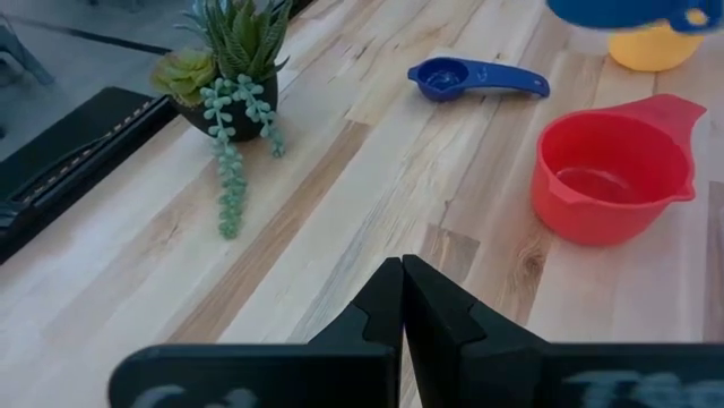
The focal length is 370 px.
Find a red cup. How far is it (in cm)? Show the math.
Location: (612, 170)
Edges: (609, 108), (635, 235)
Size in pixels = √((635 - 609)² + (235 - 108)²) = 130 px
Actual size ≈ 8.6 cm
Depth = focal length · actual size / size in pixels = 370 · 8.6 / 130 = 24.5 cm
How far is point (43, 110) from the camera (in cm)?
219.6
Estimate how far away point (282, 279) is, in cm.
26.9
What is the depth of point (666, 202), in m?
0.200
